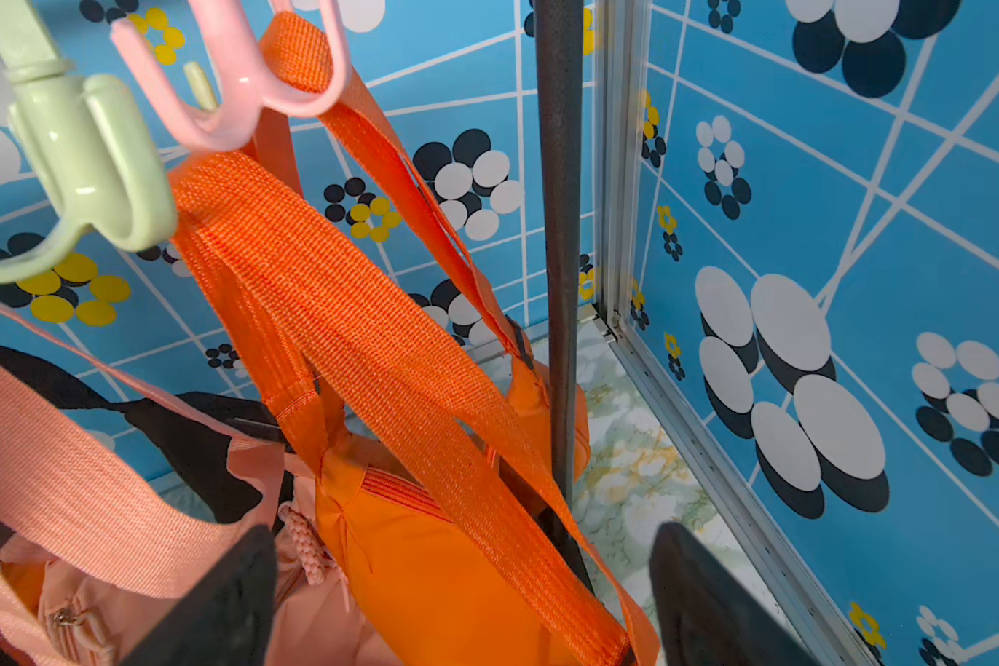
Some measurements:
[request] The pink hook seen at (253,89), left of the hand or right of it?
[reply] Easy: left.
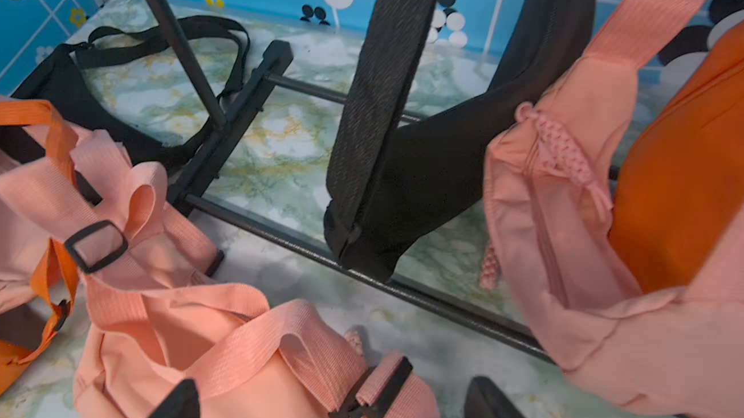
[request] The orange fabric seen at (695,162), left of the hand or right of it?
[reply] Easy: right.
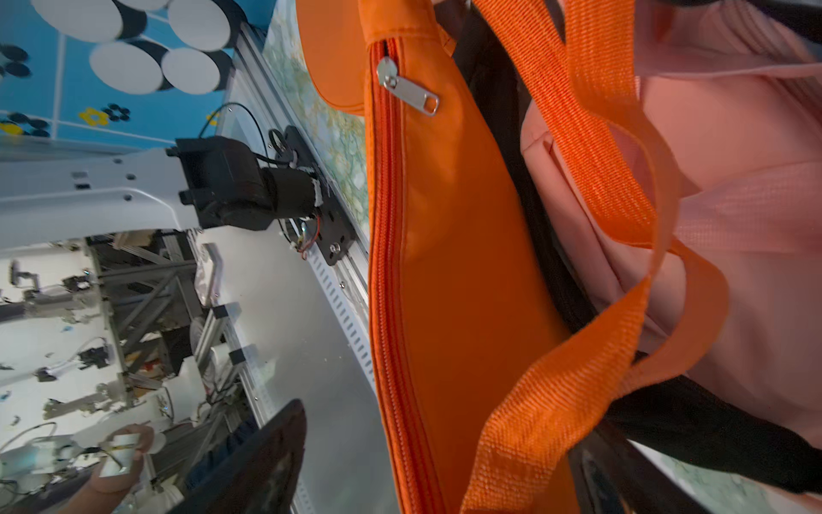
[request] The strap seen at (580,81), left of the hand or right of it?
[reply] Easy: right.
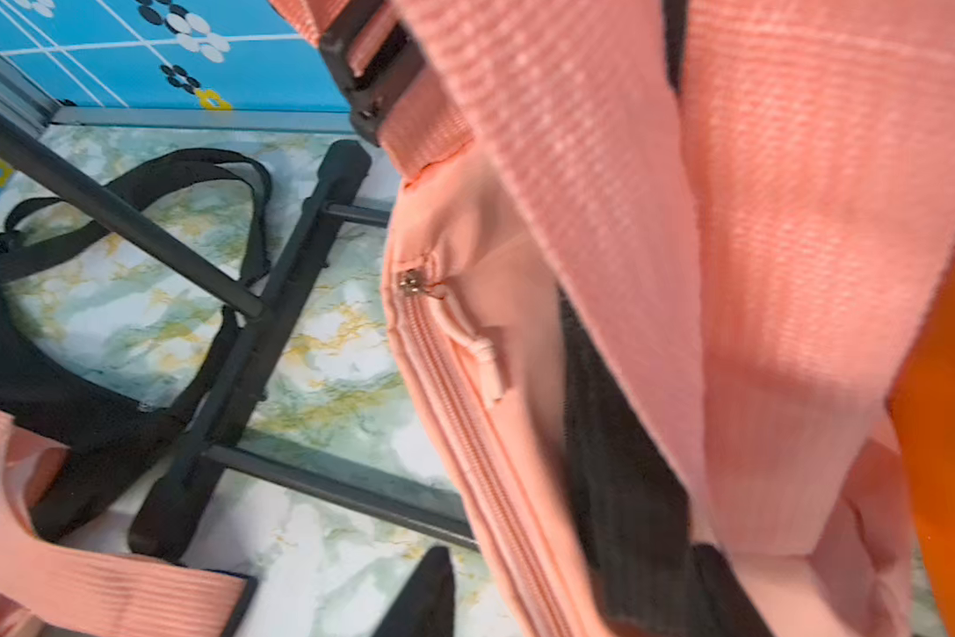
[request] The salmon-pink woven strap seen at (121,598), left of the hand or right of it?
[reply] Easy: left.
